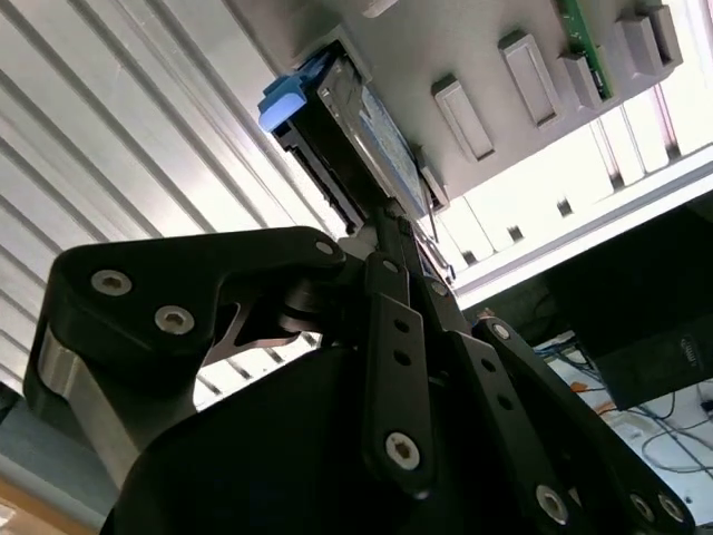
Pixel (240, 340) is farther from the camera than pixel (397, 424) by 0.037 m.
Between pixel (508, 341) and pixel (236, 438), the one that comes first in depth is pixel (236, 438).
The extra depth of pixel (603, 159) over pixel (313, 496) is 0.249 m.
Straight-line distance, pixel (508, 341) to pixel (240, 340): 0.068 m.
Pixel (530, 493) has a depth from the camera of 0.066 m.
The Euclidean distance from pixel (530, 493) to pixel (313, 496) measures 0.033 m.
